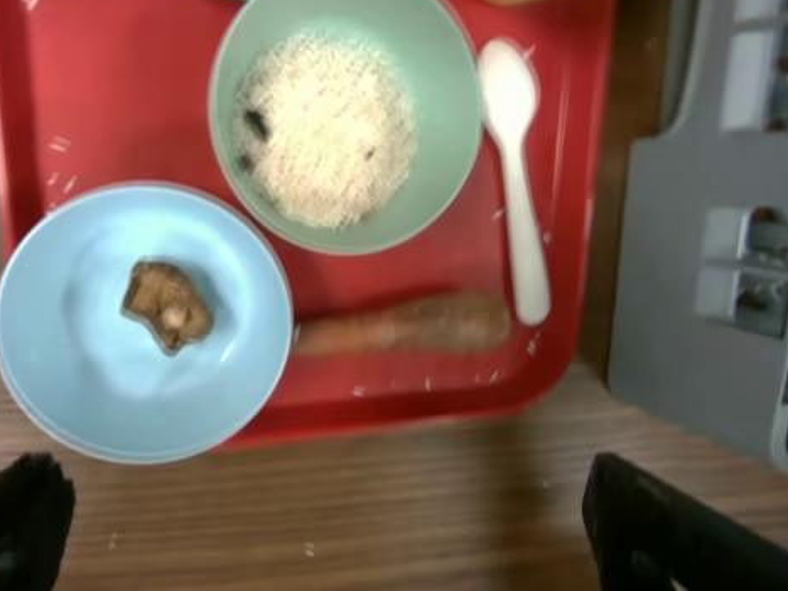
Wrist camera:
What two moves in the plane normal to the approach direction would put the TCP in line with the pale whitish-green bowl at x=388, y=14? (in centimeters) Count right and down as positive. Answer: 2.7, -7.5
Measure how far the white spoon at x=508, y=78 sits above or below the gripper's centerline in the wrist view. (in centimeters) Count down as positive. Answer: -4.6
how far r the fingers from the light-blue bowl at x=137, y=406
(in centimeters) Answer: 18.9
How much reach is still needed along the approach axis to get level with the white spoon? (in centimeters) Answer: 23.5
Estimate depth: the pale whitish-green bowl at x=388, y=14. (in centimeters) Answer: 23.9
Is the gripper more to the left than the white spoon is? Write 1 for yes and 0 for no. Answer: 1
